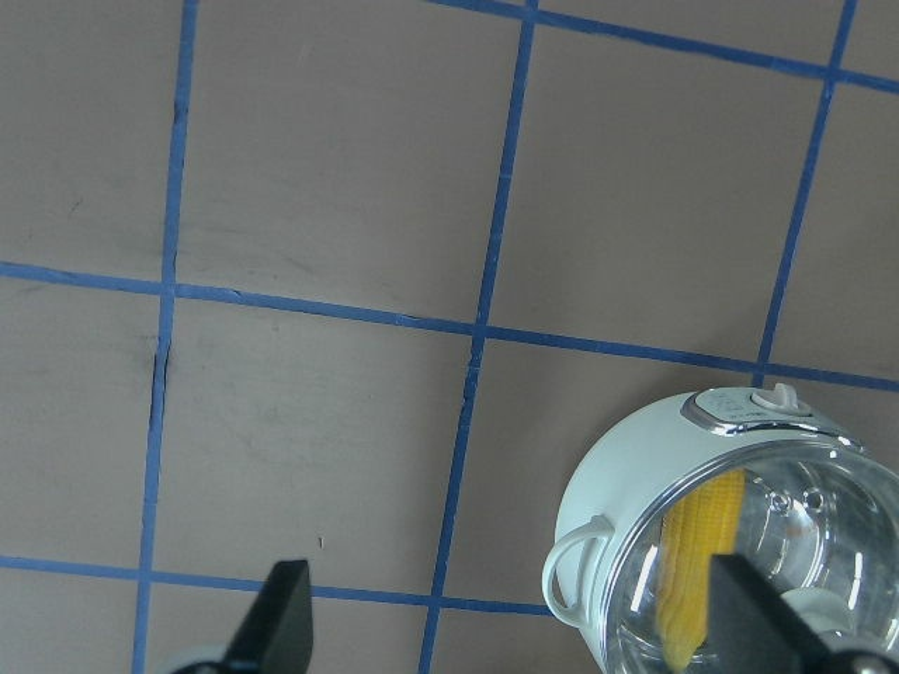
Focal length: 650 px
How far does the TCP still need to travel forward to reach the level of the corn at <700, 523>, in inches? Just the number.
11.6
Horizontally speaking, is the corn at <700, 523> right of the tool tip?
yes
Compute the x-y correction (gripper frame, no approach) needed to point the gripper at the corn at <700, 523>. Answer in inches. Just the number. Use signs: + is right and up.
6.5, -4.2
